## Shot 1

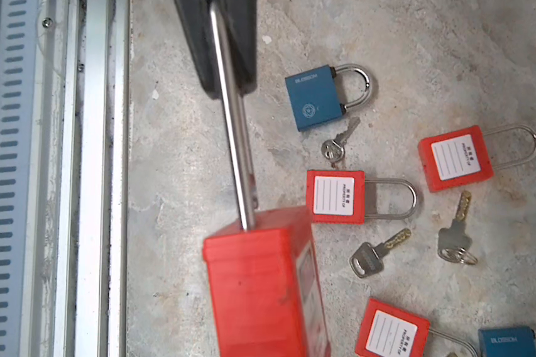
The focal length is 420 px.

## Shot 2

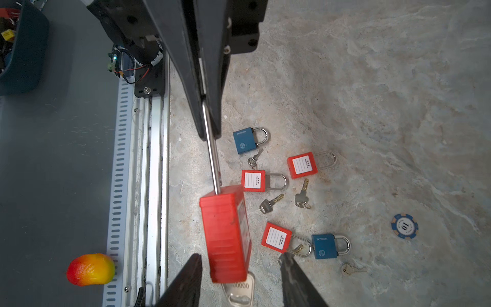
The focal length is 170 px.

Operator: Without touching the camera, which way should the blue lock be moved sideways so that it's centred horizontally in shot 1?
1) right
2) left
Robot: 2) left
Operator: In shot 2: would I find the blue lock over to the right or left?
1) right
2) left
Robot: 1) right
